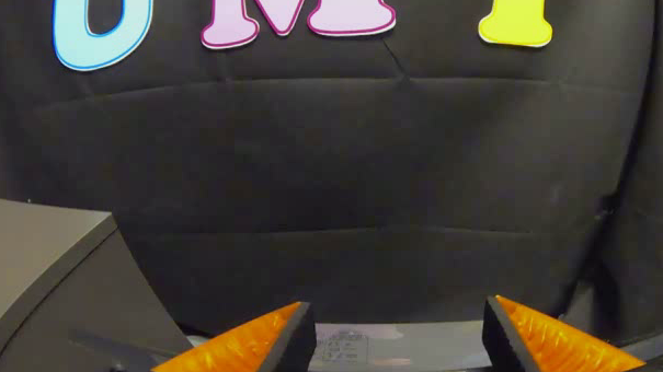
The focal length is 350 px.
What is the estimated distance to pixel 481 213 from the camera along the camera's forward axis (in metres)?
0.548

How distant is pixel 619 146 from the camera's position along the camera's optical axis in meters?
0.462

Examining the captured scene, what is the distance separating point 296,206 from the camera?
1.888ft

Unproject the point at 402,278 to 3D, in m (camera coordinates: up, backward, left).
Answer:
(-0.198, -0.623, -0.125)

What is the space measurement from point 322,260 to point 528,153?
0.408 m

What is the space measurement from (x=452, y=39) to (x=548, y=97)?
18.3 centimetres

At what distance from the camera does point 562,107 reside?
1.464 feet

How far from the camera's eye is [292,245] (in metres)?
0.611

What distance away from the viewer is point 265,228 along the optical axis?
0.600m

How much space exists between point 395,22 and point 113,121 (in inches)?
19.82

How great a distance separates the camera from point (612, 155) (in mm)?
471

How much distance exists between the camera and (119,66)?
18.85 inches

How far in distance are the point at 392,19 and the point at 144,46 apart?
39.2cm

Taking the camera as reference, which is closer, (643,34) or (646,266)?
(643,34)

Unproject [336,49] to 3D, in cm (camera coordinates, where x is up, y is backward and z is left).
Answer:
(21.2, -45.1, -0.1)

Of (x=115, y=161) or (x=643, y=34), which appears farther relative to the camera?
(x=115, y=161)

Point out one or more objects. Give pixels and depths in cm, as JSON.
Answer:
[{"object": "black cloth wall", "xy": [392, 165], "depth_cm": 52.5}]
